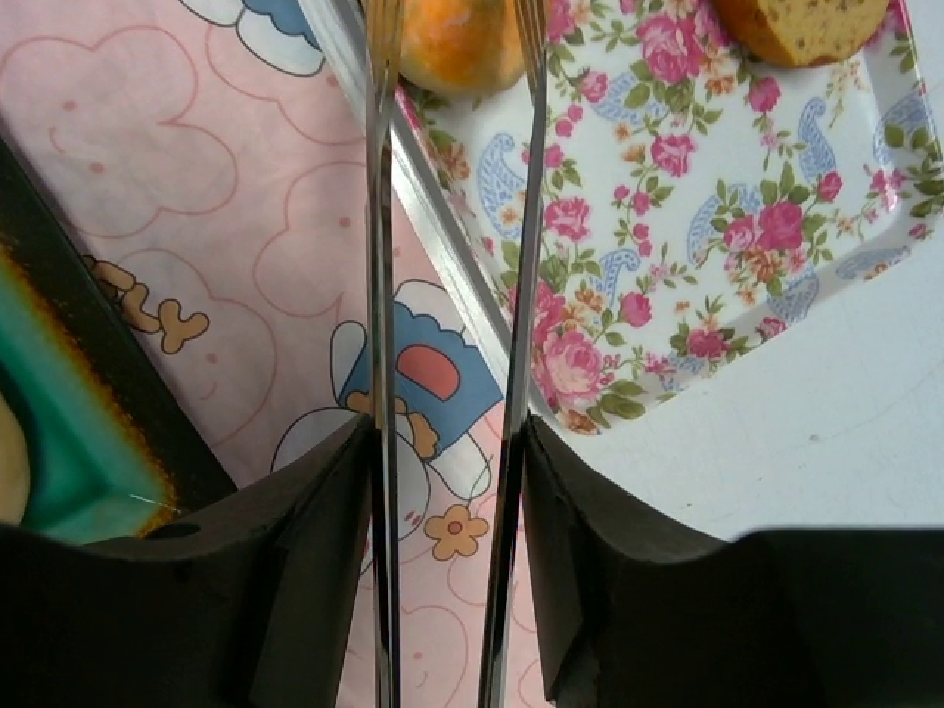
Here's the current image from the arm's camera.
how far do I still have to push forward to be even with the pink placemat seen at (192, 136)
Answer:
10.7 centimeters
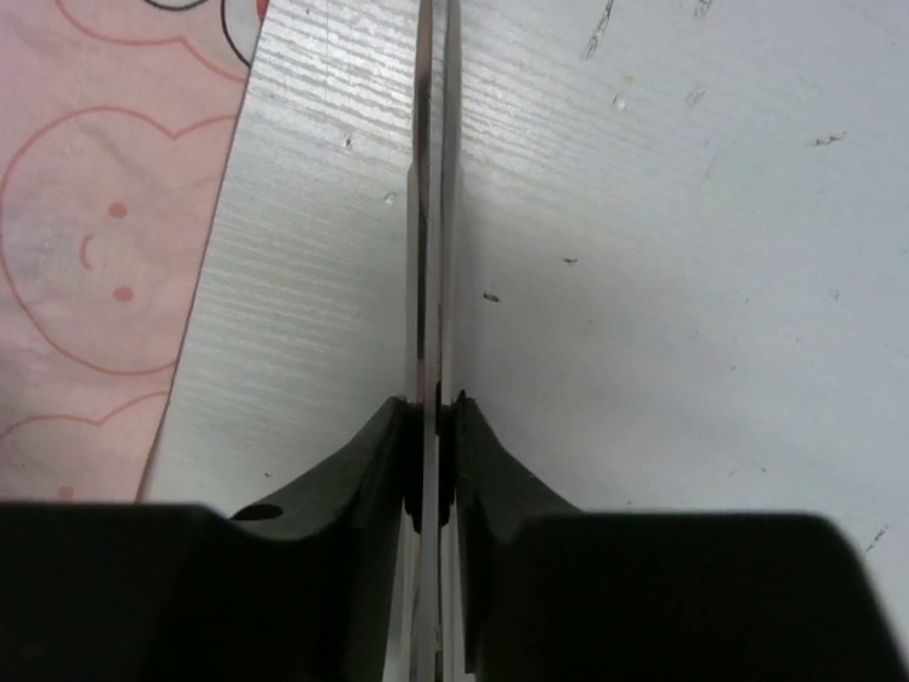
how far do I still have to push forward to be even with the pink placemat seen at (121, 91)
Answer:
4.3 centimeters
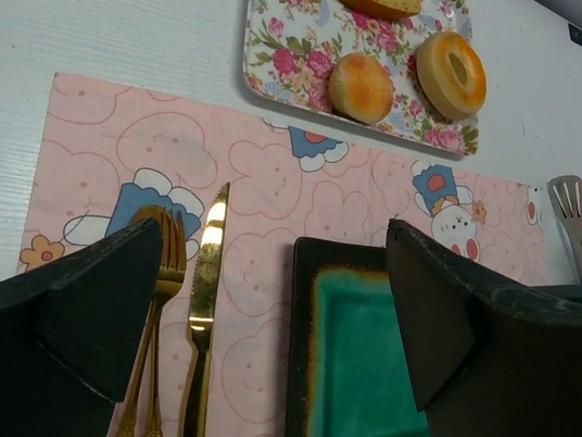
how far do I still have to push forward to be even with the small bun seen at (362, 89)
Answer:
22.5 centimeters
